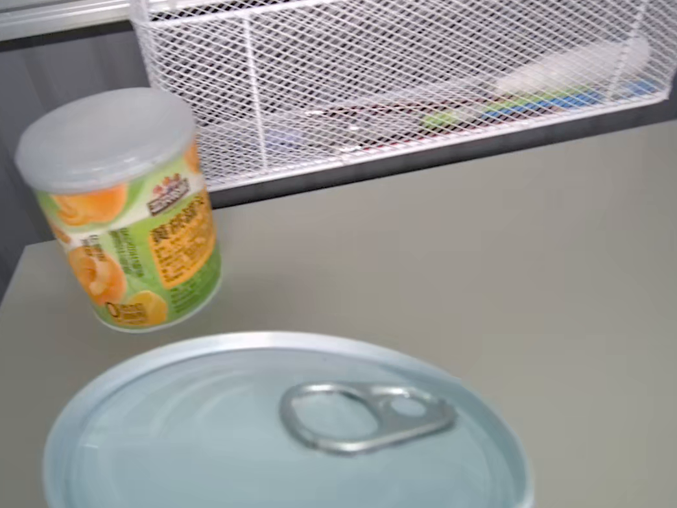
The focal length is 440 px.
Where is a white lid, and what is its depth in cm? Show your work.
Pixel: (103, 139)
Endpoints: (17, 167), (191, 112)
Size in the image = √((191 - 17)² + (167 - 112)²) = 182 px
True size ≈ 7.2 cm
Distance from the camera = focal length × true size / size in the image = 440 × 7.2 / 182 = 17.4 cm
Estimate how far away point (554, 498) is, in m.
0.14
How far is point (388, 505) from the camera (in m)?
0.07
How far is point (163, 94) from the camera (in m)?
0.21
